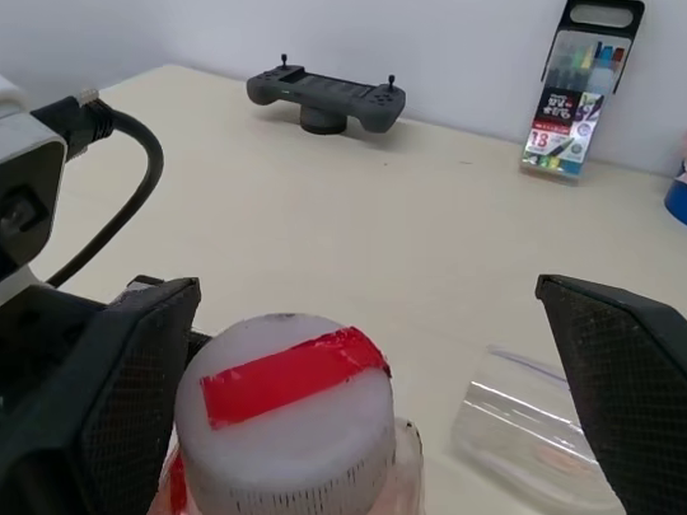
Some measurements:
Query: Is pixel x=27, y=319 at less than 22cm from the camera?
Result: yes
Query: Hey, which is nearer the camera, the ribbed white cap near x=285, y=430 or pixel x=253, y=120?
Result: the ribbed white cap near x=285, y=430
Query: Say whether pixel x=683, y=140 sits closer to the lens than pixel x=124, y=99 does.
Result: yes
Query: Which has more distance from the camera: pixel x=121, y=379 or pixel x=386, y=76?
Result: pixel x=386, y=76
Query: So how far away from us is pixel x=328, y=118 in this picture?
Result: ~65.1cm
